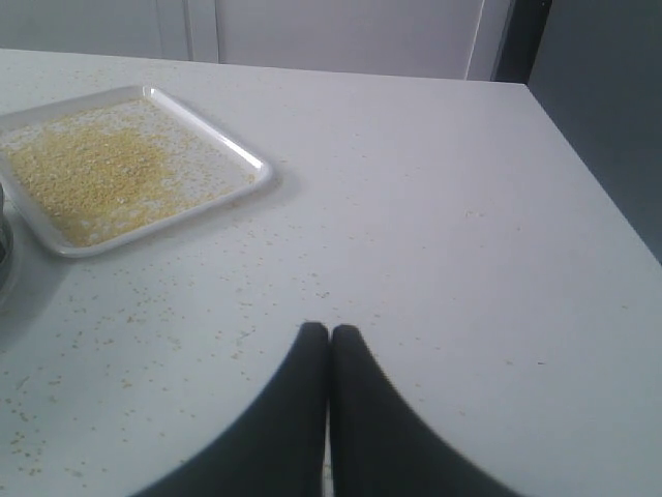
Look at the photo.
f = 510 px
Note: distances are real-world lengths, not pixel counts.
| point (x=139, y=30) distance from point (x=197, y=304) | 0.689 metres. |
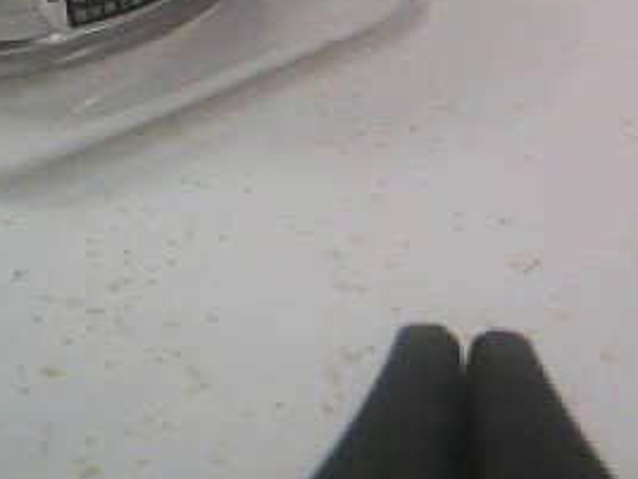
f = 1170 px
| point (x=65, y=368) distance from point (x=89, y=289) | 0.030 metres. |
